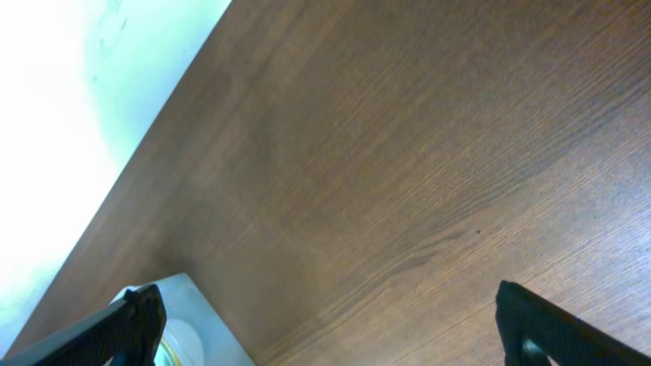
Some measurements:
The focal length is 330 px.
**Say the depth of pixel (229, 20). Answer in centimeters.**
around 45.7 cm

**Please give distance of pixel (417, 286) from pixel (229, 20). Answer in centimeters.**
around 42.6 cm

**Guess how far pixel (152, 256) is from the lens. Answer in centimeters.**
around 55.8 cm

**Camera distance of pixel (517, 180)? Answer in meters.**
around 0.327 m

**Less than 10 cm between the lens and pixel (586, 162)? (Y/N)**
N

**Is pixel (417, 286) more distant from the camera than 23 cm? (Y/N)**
Y

